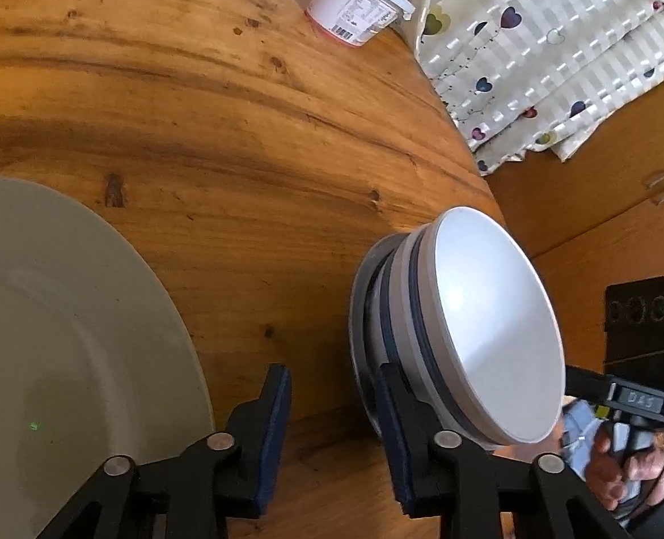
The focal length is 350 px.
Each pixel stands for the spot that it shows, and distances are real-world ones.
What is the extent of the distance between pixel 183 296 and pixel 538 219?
41.89 inches

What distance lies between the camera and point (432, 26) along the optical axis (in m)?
0.59

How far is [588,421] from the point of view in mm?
820

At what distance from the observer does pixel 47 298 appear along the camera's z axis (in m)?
0.08

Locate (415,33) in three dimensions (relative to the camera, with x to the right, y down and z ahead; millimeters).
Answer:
(153, -437, 524)

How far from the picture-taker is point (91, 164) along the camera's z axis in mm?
128

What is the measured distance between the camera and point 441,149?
1.253 feet

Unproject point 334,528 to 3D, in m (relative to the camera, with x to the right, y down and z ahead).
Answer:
(0.002, 0.119, 0.129)

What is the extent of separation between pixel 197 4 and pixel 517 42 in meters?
0.81

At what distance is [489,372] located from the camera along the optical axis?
0.16m

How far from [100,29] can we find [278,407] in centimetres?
25.5

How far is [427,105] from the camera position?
0.43 metres

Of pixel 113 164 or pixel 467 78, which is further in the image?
pixel 467 78

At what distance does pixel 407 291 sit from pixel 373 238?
0.11 m

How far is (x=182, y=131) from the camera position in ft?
0.55

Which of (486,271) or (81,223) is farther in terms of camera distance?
(486,271)

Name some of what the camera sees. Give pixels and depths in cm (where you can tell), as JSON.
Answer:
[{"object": "large pale plate", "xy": [20, 331]}, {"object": "round wooden table", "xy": [161, 75], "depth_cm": 17.3}]
